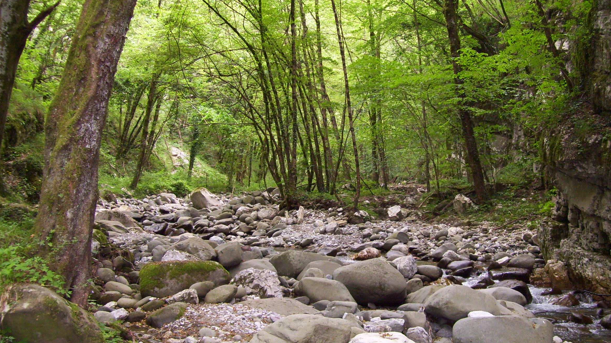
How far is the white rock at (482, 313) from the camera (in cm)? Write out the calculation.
Edges: (467, 314), (493, 314)
Physical size ~ 28.3 cm
Size in the image = 493 - 467 = 26 px
Focal length ~ 450 px
Depth = focal length * physical size / size in the image = 450 * 28.3 / 26 = 489.8 cm
